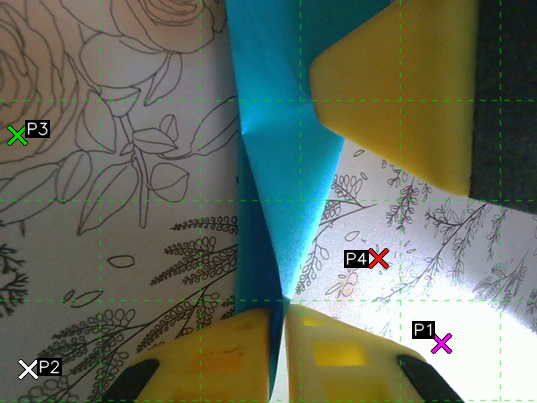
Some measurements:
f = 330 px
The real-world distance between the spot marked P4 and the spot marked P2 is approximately 10.4 centimetres.
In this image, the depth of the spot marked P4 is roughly 11.9 centimetres.
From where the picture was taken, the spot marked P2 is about 6.6 centimetres away.
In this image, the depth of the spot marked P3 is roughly 6.0 centimetres.
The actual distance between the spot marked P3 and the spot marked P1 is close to 17.4 centimetres.
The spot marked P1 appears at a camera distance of 15.0 centimetres.
